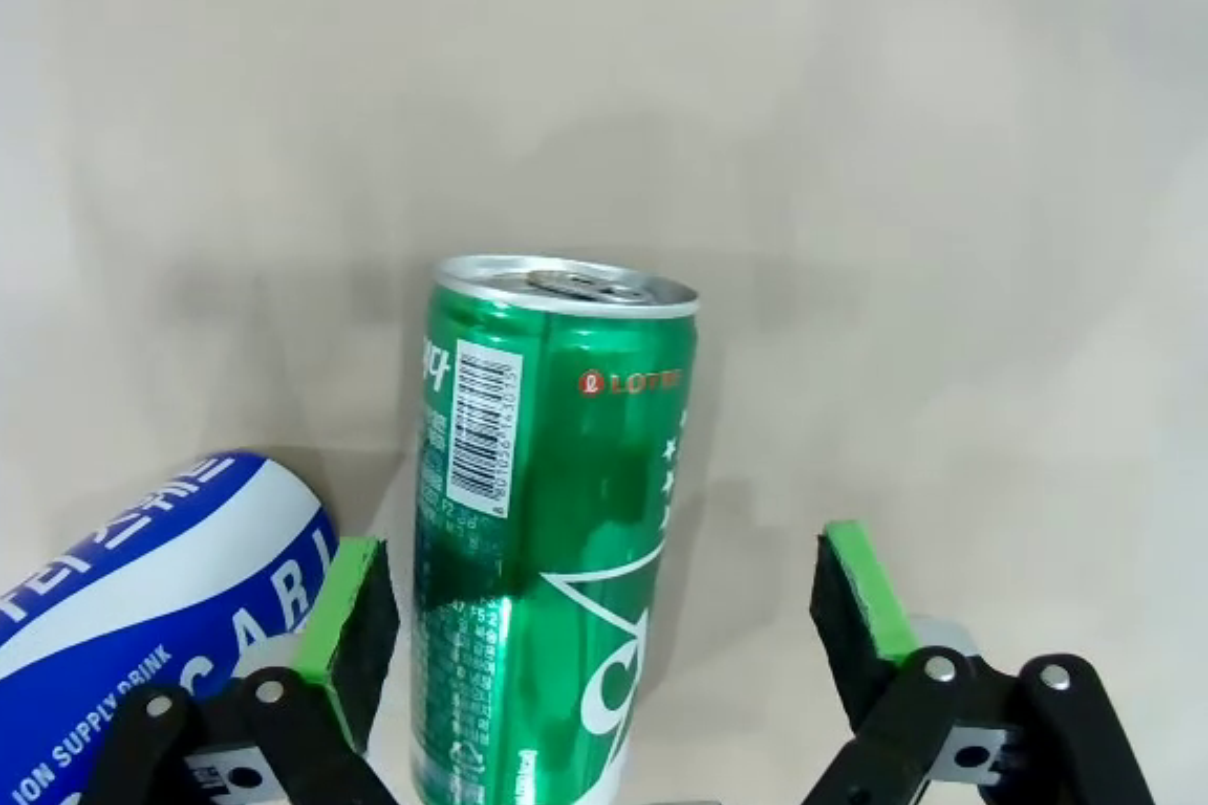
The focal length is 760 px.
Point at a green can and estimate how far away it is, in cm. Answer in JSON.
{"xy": [546, 537], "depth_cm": 12.7}
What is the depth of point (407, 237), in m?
0.169
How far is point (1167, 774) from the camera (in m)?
0.192
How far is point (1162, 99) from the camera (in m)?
0.149
